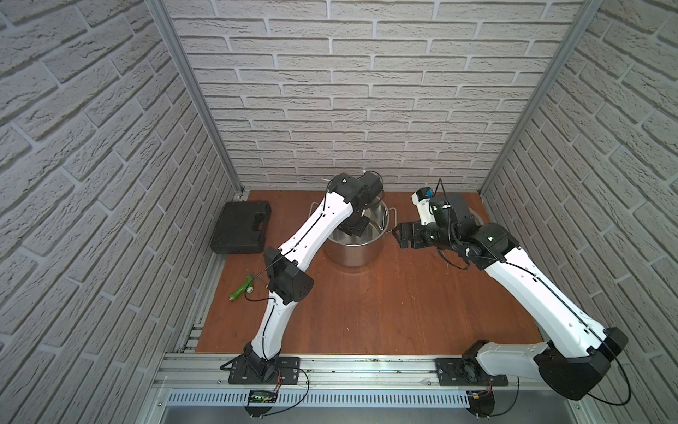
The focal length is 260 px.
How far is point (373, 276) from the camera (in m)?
0.95
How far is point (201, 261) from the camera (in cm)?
96.6
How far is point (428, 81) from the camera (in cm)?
88.0
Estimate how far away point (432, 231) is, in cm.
59.3
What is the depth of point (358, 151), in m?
1.11
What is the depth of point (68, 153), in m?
0.49
